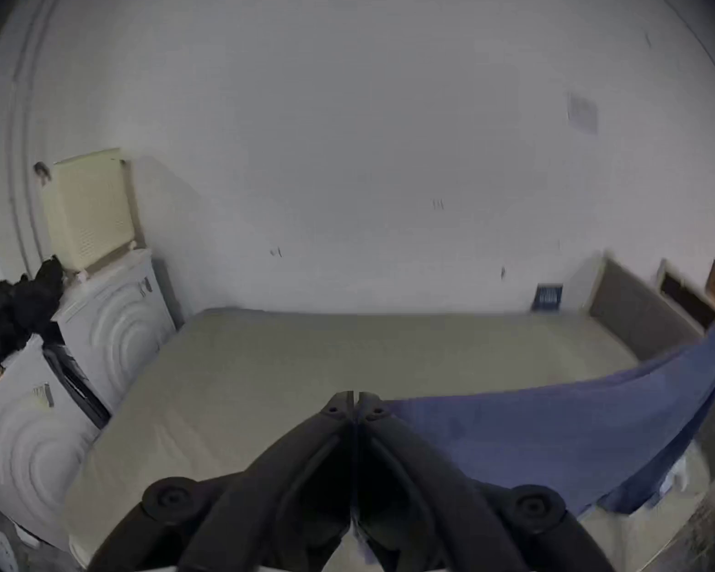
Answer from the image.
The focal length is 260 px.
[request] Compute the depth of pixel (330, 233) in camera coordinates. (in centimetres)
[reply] 97.6 cm.
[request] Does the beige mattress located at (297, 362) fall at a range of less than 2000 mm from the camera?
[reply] Yes.
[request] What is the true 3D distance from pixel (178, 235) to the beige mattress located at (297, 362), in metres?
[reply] 0.804 m.
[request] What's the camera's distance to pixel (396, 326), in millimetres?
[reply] 1005 mm.
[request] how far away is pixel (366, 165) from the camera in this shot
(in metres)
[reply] 0.856 m.
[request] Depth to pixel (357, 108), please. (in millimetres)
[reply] 761 mm.
